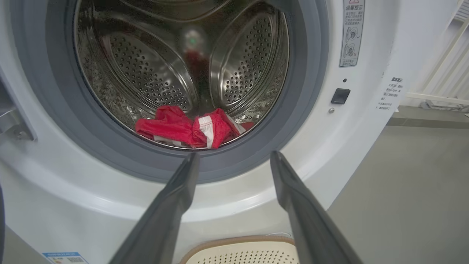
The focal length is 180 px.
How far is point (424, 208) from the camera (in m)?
0.740
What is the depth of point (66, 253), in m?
0.343
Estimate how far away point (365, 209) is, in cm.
70.5
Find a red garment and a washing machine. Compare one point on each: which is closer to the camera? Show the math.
Red garment: pixel (214, 128), depth ≈ 34.2 cm
Washing machine: pixel (305, 65), depth ≈ 22.5 cm
Compare the depths: 22.5 < 34.2
Answer: washing machine
